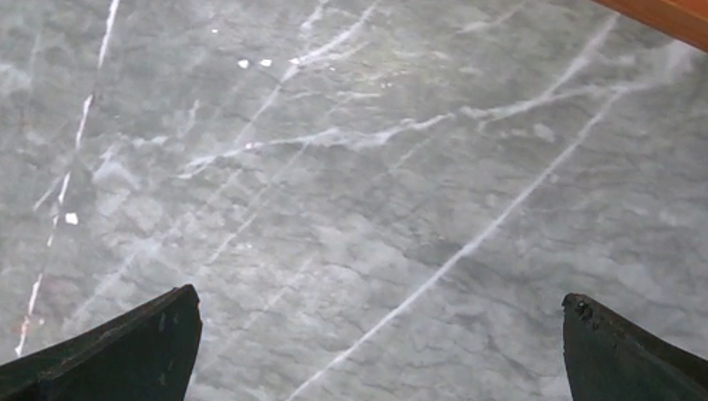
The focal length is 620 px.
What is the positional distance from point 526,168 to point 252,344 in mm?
152

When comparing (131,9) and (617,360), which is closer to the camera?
(617,360)

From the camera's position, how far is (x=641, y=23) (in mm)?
225

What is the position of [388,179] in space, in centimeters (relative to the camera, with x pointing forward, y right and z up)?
(26.4, 1.5, 0.9)

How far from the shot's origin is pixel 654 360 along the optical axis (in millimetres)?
93

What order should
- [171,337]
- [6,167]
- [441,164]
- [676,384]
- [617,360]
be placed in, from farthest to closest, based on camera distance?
[6,167], [441,164], [171,337], [617,360], [676,384]

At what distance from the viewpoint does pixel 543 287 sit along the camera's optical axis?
0.249 metres

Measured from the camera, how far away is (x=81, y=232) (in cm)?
31.7

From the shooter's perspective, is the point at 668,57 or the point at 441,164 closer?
the point at 668,57

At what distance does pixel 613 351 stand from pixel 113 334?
0.090 m

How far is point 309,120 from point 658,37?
0.143 metres

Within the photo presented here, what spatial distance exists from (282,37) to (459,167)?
94 mm

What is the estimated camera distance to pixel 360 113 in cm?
26.4

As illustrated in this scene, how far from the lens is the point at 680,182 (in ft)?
0.747

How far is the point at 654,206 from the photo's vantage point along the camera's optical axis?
231 millimetres

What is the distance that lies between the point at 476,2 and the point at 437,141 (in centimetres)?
5.7

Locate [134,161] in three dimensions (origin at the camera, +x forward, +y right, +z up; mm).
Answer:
(302, -103, 18)

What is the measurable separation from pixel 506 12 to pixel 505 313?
122 millimetres

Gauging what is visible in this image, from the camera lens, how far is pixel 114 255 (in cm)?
31.3

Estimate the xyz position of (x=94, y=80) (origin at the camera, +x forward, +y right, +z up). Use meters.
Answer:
(0.302, -0.122, 0.056)

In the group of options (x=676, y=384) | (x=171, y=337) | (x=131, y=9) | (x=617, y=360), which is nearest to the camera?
(x=676, y=384)

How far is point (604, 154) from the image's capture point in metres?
0.235
